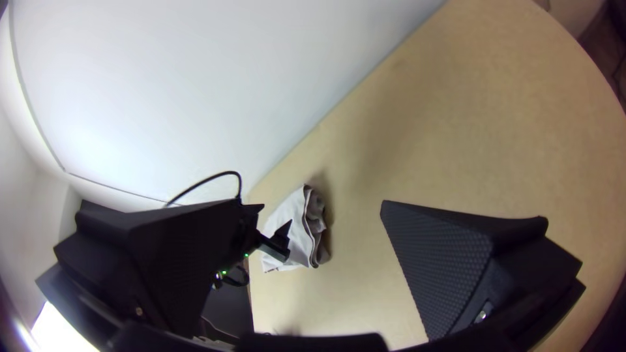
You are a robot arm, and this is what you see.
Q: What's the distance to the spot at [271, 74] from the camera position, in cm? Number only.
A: 51.4
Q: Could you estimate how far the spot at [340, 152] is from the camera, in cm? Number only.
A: 53.5
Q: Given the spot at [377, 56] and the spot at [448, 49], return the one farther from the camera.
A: spot at [377, 56]
